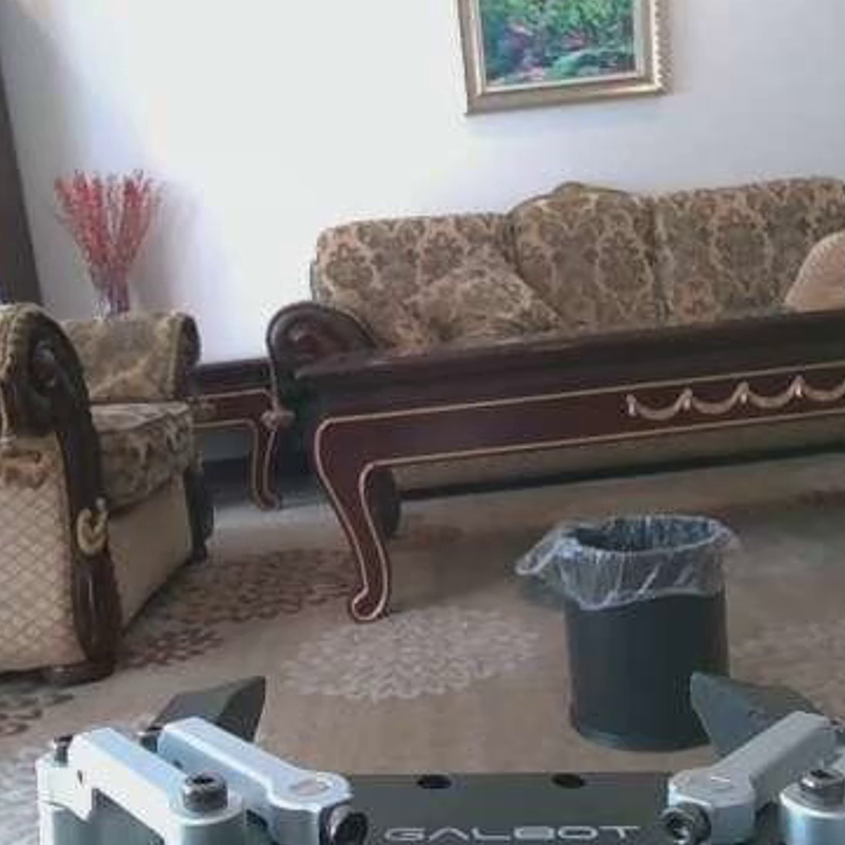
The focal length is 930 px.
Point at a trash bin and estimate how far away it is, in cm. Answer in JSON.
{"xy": [641, 587], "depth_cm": 114.0}
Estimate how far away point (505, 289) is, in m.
3.28
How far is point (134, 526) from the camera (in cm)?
190.9
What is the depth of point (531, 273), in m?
3.45
